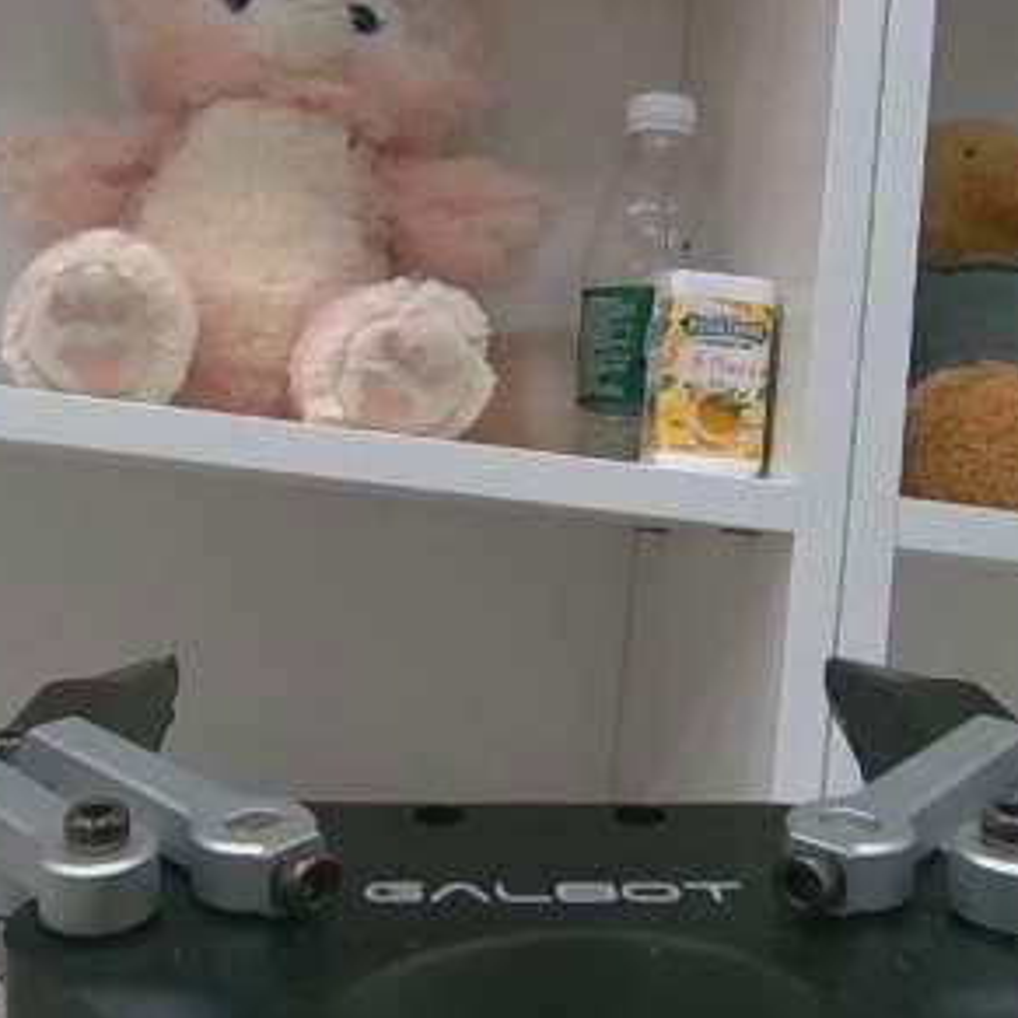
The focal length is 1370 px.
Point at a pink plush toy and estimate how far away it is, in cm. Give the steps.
Location: (232, 229)
Edges: (64, 126), (533, 182)
Size in pixels = sqrt((533 - 64)**2 + (182 - 126)**2) = 472 px
Actual size ~ 20.8 cm
Distance from the camera = focal length * actual size / size in pixels = 1370 * 20.8 / 472 = 60.4 cm
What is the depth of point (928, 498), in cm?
52.6
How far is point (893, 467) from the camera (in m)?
0.49
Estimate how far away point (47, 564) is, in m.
0.69
